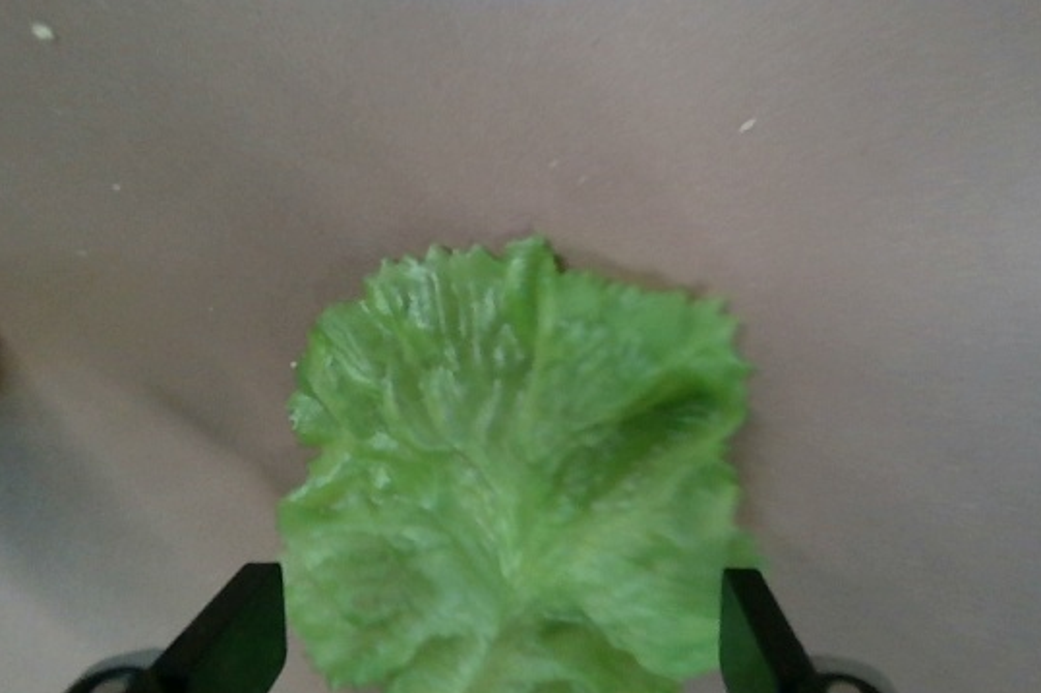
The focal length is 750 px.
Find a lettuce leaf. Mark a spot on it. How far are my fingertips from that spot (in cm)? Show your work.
Where the fingertips would meet: pixel (509, 583), depth ≈ 16.4 cm
Lettuce leaf: pixel (511, 535), depth ≈ 17.1 cm
Forward = object depth − fingertip depth = 17.1 − 16.4 = 0.7 cm
Right of the fingertips ≈ 0.0 cm
Down from the fingertips ≈ -0.9 cm
Total distance = √(forward² + right² + down²) = √(0.7² + 0.0² + (-0.9)²) = 1.1 cm
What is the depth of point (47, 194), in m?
0.190
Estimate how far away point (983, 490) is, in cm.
16.2
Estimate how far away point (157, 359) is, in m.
0.196
